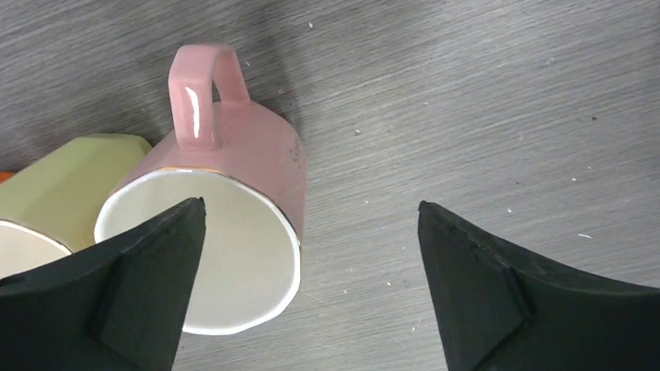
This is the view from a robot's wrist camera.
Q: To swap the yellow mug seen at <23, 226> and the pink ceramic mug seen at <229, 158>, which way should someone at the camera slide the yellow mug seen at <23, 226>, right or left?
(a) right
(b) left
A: a
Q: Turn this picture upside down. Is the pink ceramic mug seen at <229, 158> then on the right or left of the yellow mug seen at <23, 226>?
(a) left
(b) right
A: a
